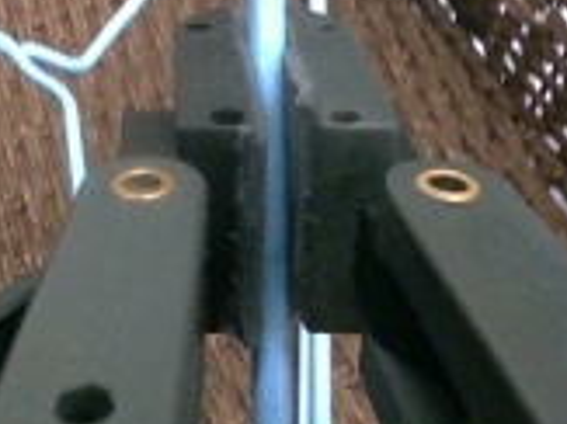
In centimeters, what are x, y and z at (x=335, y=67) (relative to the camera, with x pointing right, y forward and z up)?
(0.7, 10.1, 1.9)

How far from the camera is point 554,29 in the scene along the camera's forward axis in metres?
0.267

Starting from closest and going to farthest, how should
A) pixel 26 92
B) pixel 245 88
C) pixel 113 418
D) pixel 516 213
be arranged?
pixel 113 418 < pixel 516 213 < pixel 245 88 < pixel 26 92

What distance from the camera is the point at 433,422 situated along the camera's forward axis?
7.8cm

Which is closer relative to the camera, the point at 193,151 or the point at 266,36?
the point at 193,151

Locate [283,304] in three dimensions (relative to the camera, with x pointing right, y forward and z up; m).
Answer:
(0.000, 0.098, -0.012)

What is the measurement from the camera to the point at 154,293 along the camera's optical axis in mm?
65

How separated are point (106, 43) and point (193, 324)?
24.7cm

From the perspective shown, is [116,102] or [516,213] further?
[116,102]

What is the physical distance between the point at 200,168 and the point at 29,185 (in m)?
0.194

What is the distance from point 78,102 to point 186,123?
8.11 inches

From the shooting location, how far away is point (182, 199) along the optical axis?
7.8 centimetres

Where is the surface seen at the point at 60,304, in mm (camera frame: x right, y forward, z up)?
(-19, 63, -8)

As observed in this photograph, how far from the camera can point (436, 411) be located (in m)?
0.078

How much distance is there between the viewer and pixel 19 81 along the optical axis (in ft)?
0.933

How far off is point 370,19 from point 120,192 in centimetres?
25.9

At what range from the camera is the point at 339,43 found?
4.23 inches

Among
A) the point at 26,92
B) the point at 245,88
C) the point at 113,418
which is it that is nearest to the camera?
the point at 113,418

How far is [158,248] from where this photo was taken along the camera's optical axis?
7.0 centimetres

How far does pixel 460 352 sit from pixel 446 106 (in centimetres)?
24.7

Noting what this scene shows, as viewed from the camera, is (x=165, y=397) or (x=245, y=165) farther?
(x=245, y=165)

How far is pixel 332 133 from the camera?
8.7 cm
